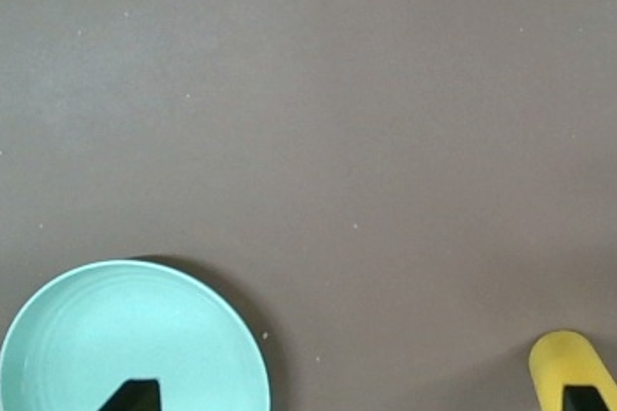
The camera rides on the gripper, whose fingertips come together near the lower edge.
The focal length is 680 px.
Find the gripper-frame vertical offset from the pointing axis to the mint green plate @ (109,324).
10.3 centimetres down
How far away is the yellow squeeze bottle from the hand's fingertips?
30.4 centimetres
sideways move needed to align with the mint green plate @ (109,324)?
20.7 centimetres to the left
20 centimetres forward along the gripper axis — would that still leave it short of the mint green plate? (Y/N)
Y
